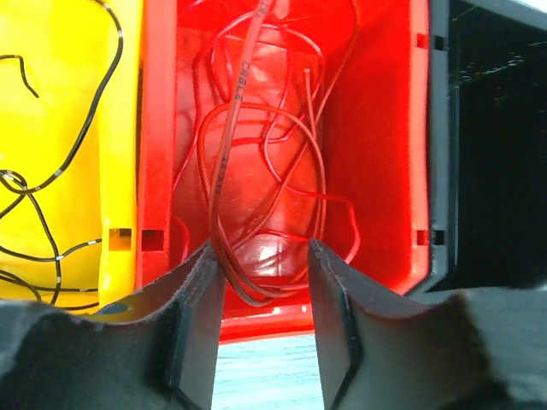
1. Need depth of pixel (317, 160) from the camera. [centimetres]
About 20.9 centimetres.
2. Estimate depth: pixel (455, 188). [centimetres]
Depth: 25.6 centimetres.
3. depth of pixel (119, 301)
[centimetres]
8.0 centimetres or so.
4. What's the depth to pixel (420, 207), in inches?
I'd say 5.7 inches.
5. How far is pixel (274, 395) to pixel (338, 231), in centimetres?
Around 10.7 centimetres.
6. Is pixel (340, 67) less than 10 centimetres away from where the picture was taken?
no
